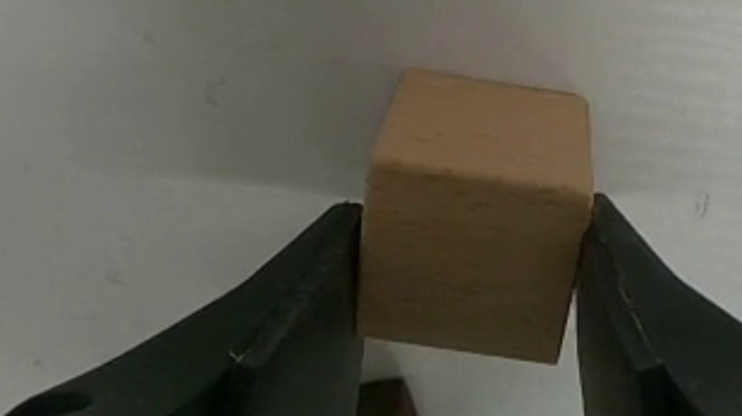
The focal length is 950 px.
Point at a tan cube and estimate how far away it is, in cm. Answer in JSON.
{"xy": [477, 218], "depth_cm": 12.9}
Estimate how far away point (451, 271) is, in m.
0.132
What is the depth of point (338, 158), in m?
0.156
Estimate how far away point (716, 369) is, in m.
0.080
